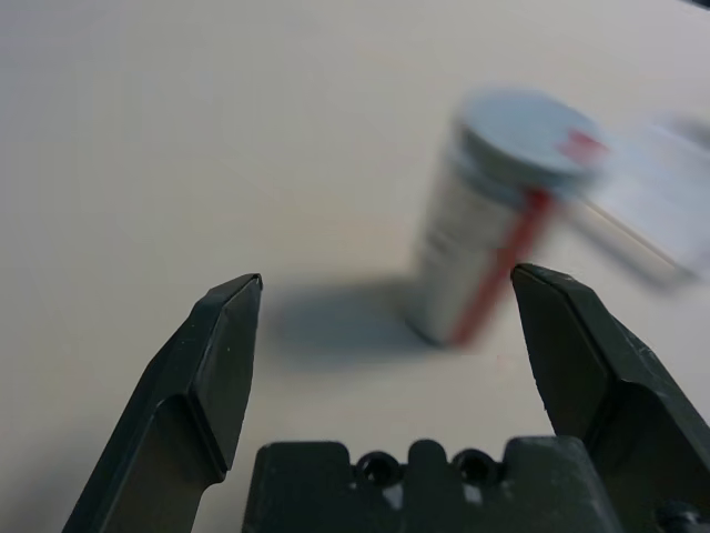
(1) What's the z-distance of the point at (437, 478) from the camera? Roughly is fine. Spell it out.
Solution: two inches
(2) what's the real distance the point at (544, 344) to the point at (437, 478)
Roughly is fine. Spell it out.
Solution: two inches
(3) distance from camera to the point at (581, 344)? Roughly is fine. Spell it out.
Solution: three inches
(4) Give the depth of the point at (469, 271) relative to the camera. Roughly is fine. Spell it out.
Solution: seven inches
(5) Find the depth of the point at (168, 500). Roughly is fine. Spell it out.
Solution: three inches
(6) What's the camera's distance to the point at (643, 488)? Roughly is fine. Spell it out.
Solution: three inches
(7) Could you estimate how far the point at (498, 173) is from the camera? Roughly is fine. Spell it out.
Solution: six inches
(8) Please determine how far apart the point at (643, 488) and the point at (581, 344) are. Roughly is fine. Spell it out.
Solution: one inch
